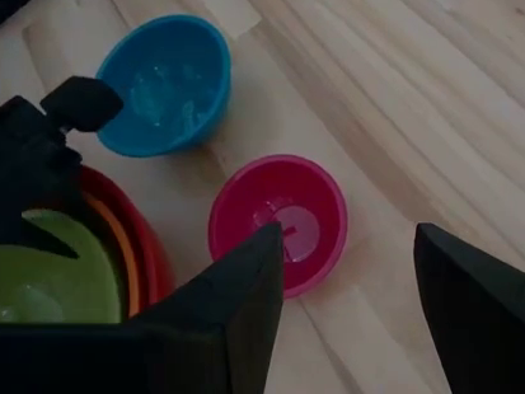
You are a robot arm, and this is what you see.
Left or right of the gripper: the orange bowl at pixel 123,243? -> Left.
Operator question: is the lime green bowl at pixel 17,285 to the gripper's left in this view? Return a boolean. -> True
vertical offset of the orange bowl at pixel 123,243 from the tool axis in the tool frame? In millimetres, please. -> Down by 101 millimeters.
I want to point straight at the lime green bowl at pixel 17,285. In my camera view, up or down? -> Down.
How far apart are the jaw tips and the blue bowl at pixel 167,67? In millimetres, please. -> About 390 millimeters.
What's the forward offset of the orange bowl at pixel 123,243 from the fingertips along the tool axis? In millimetres, please. -> About 164 millimeters.
